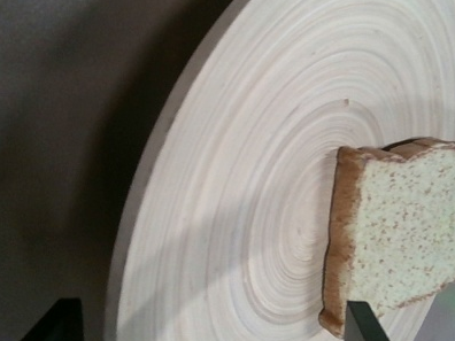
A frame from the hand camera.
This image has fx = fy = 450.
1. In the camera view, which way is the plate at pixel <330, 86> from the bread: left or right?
left
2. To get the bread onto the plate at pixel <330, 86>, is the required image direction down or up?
up
